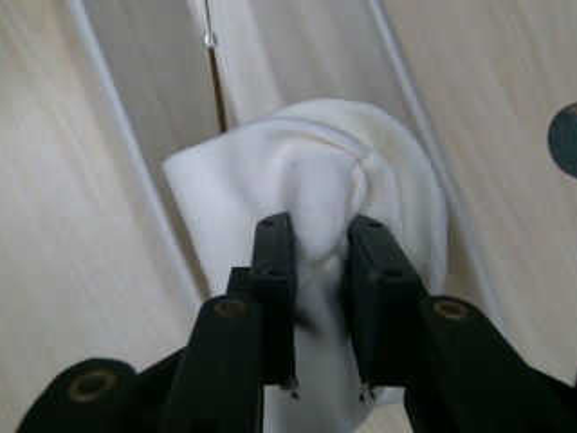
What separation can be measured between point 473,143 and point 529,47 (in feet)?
0.232

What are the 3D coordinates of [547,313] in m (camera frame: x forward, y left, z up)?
(0.247, -0.161, -0.060)

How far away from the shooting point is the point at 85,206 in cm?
23.2

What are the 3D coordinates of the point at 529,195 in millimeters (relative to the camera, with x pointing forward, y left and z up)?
(248, -151, 13)

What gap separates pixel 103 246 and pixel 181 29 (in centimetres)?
13.9

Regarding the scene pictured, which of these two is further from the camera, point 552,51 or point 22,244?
point 552,51

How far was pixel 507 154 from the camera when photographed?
248 millimetres

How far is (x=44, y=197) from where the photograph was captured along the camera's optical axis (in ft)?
0.757

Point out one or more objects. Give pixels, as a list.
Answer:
- white cloth [307, 170]

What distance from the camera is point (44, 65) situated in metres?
0.234

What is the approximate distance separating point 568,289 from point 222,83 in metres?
0.249

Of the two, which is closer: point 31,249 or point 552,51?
point 31,249

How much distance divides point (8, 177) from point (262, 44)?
0.173 meters

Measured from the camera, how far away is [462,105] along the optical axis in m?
0.246

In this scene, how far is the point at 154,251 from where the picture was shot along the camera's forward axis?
0.233 meters

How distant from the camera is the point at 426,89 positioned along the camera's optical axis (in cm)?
24.5

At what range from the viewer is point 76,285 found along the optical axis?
9.05 inches
